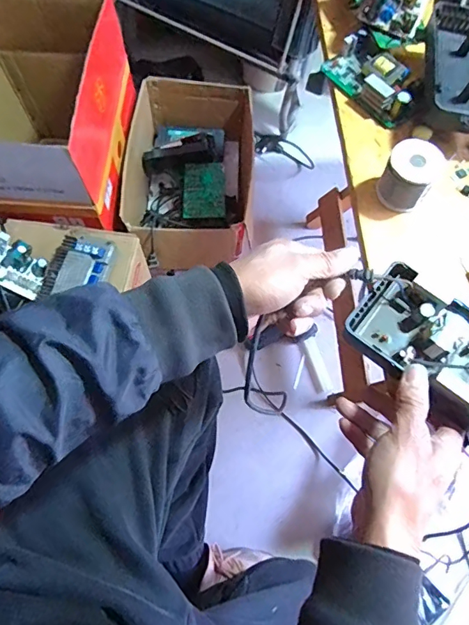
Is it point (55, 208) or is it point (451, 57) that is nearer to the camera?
point (451, 57)

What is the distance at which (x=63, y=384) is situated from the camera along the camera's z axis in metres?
0.310

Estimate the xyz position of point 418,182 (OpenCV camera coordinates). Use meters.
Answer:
(0.179, -0.127, 0.444)

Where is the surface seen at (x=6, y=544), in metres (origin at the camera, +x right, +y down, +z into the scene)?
(-0.227, 0.231, 0.453)

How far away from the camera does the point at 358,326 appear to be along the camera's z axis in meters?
0.418

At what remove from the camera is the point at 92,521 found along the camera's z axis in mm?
469

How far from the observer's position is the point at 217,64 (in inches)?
46.56

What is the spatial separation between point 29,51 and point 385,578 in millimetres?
1083

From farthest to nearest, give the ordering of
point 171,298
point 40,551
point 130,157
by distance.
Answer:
point 130,157 > point 40,551 > point 171,298

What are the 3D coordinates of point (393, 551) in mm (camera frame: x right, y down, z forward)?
(109, 165, 313)

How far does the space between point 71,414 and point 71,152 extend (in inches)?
19.62

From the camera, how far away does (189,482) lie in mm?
648

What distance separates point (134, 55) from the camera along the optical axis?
3.949ft

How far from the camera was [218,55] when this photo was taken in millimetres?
1173

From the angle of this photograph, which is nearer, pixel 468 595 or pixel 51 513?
pixel 51 513

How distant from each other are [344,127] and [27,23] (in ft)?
2.321

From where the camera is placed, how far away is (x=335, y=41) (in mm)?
588

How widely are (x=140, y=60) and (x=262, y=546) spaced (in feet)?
3.877

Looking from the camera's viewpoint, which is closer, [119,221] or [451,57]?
[451,57]

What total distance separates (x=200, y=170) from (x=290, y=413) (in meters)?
0.573

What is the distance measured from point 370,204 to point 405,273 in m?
0.107

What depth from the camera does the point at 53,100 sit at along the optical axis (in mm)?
1051

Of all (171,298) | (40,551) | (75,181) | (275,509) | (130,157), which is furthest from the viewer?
(130,157)
